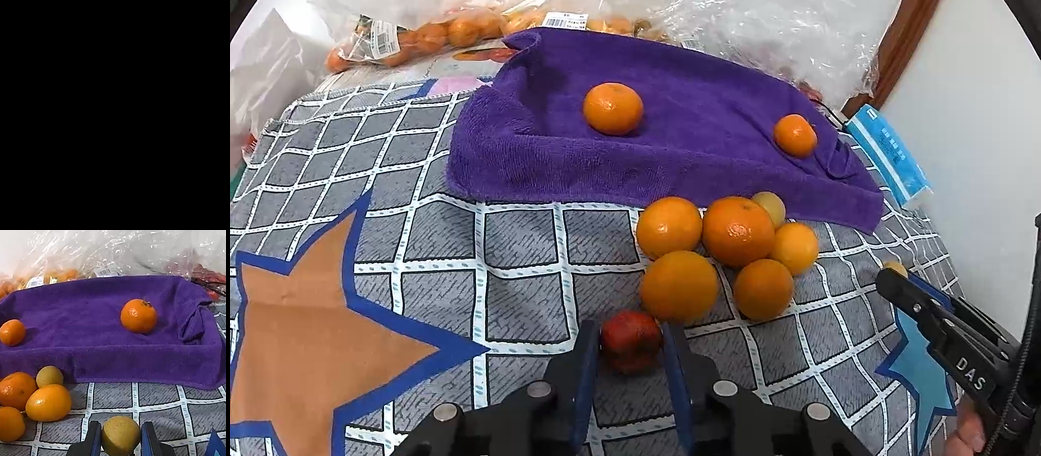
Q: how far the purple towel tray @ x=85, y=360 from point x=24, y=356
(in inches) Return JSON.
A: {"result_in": 2.6}
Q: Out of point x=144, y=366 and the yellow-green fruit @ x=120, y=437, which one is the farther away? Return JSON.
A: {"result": "point x=144, y=366"}
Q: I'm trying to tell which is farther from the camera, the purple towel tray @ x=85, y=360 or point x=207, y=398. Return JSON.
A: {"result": "purple towel tray @ x=85, y=360"}
